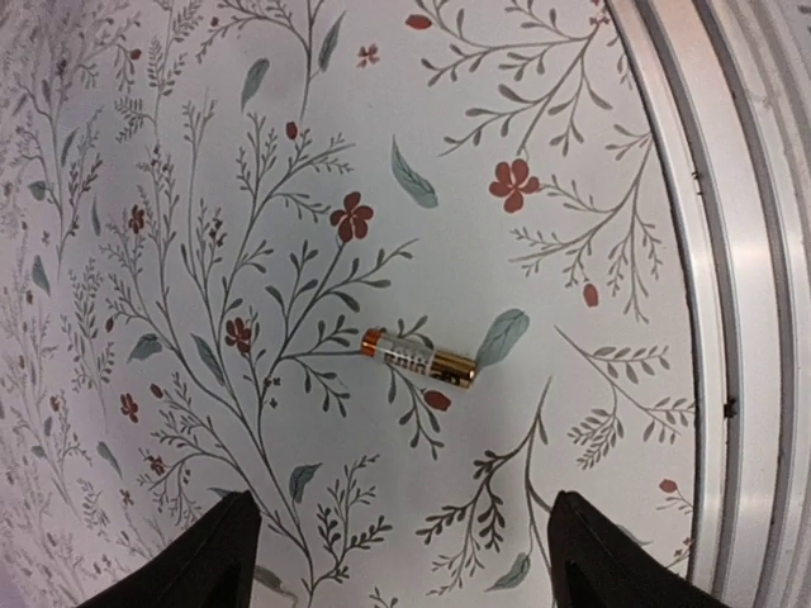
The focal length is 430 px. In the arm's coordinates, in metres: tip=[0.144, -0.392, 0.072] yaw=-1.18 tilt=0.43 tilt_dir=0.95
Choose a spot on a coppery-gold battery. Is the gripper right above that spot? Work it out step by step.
Coppery-gold battery: at (444, 366)
Spot straight below the gripper: (447, 420)
Offset right in the picture ≈ -0.001 m
Offset up in the picture ≈ 0.024 m
Picture right, in the arm's axes = (cos(yaw), sin(yaw)) = (cos(-1.18), sin(-1.18)) = (0.381, -0.925)
Picture up, in the arm's axes = (-sin(yaw), cos(yaw)) = (0.925, 0.381)
Move = offset right · picture right + offset up · picture up = -0.001 · (0.381, -0.925) + 0.024 · (0.925, 0.381) = (0.022, 0.010) m
Goal = tip + move = (0.144, -0.392) + (0.022, 0.010) = (0.166, -0.382) m
Distance to move = √(0.022² + 0.010²) = 0.024 m
Lined up (within 0.02 m)? 0.024 ≥ 0.02, so no
